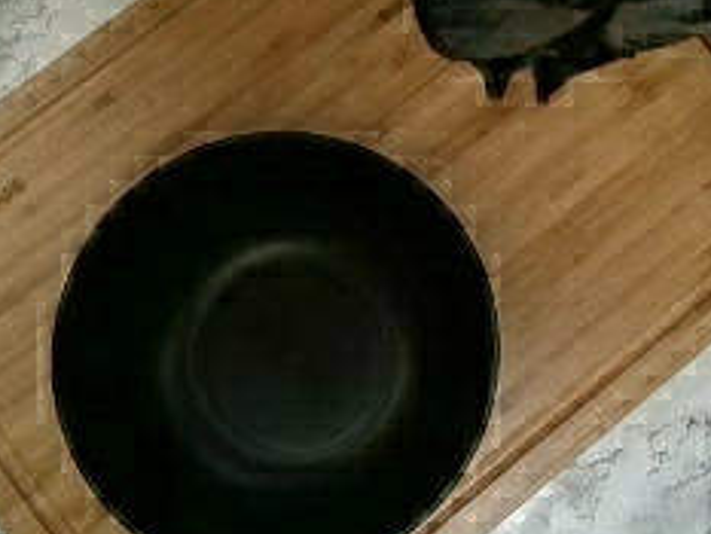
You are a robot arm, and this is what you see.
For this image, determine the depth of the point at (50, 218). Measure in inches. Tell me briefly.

That's 17.2 inches.

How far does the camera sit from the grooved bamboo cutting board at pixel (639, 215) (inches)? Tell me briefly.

About 16.8 inches from the camera.

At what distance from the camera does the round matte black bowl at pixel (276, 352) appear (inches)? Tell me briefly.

I'd say 16.3 inches.

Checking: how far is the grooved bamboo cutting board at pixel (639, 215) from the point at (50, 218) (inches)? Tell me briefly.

That's roughly 10.6 inches.

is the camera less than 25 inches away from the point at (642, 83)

yes

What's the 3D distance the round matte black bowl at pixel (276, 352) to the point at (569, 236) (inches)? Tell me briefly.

Approximately 5.6 inches.

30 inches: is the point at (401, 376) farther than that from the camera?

no

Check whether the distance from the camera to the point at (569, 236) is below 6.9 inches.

no

